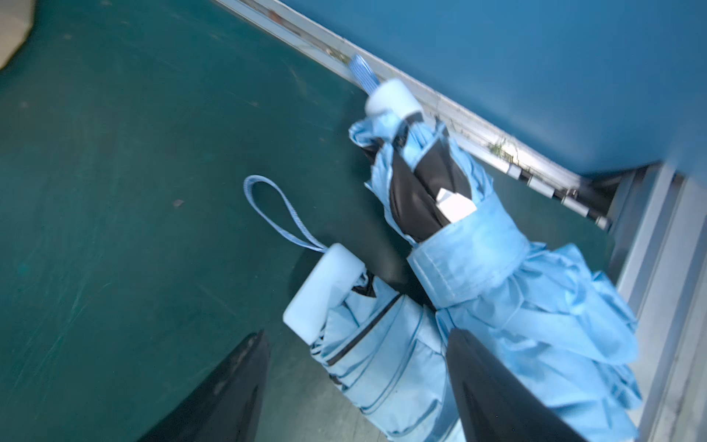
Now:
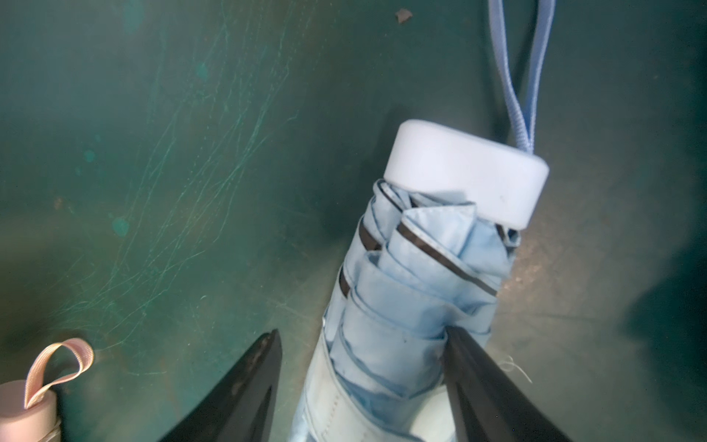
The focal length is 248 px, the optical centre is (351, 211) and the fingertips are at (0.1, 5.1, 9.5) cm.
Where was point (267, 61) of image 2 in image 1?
[83, 249]
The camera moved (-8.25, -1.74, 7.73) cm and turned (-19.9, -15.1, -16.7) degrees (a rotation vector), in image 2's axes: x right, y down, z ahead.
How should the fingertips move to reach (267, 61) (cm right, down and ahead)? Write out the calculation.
In image 1: (83, 249)
Lens distortion: small
With the camera's turn undone = (83, 249) rotated by (19.9, 15.1, 16.7) degrees = (197, 105)
Parallax in x = 197 - 267 = -70 px
Pixels from centre = 197 - 351 = -154 px
Depth = (focal length * move right - pixels from centre * move ahead) / parallax = (248 * (-8.25) - (-154) * 7.73) / (-70) = (-2046 - (-1190.42)) / (-70) = -855.58 / (-70) = 12.2 cm
Right of the camera ≈ -4.2 cm
Down from the camera ≈ -6.8 cm
From the fingertips = (right, down, depth) - fingertips = (-4.2, -6.8, 12.2) - (0.1, 5.1, 9.5) = (-4.3, -11.9, 2.7) cm
Between the fingers? no
